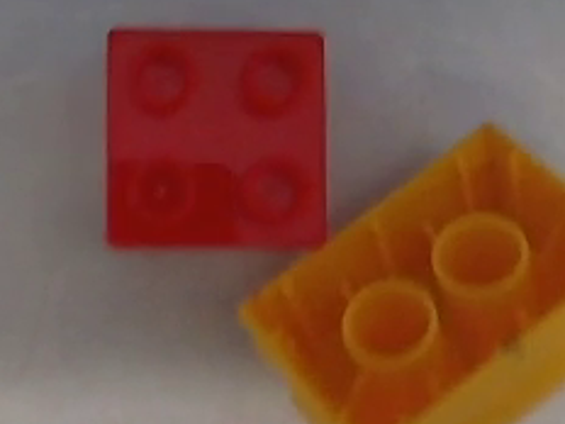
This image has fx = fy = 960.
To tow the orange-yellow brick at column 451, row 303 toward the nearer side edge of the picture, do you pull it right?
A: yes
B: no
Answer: A
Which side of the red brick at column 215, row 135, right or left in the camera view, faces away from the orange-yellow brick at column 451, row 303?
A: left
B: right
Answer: A
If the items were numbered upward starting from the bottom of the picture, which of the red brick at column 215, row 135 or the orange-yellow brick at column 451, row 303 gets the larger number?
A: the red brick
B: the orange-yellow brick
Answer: A
